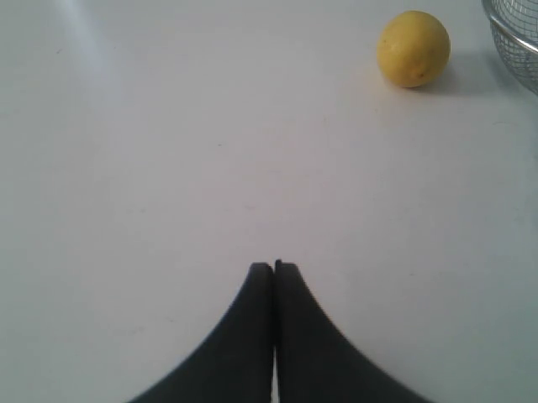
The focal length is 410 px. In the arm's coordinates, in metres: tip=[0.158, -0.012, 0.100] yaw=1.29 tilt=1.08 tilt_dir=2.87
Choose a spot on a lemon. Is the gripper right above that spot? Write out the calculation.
Lemon: at (413, 47)
Where the gripper would land: (276, 393)
Offset right in the image: about 0.107 m
Offset up in the image: about 0.230 m
Image right, in the arm's axes = (cos(yaw), sin(yaw)) = (cos(1.29), sin(1.29)) = (0.277, 0.961)
Image up, in the arm's axes = (-sin(yaw), cos(yaw)) = (-0.961, 0.277)
Move = offset right * image right + offset up * image up = 0.107 * (0.277, 0.961) + 0.230 * (-0.961, 0.277) = (-0.191, 0.167) m
Goal = tip + move = (0.158, -0.012) + (-0.191, 0.167) = (-0.033, 0.155) m
Length of the move = sqrt((-0.191)^2 + 0.167^2) = 0.254 m
Lined up (within 0.02 m)? 0.254 >= 0.02, so no
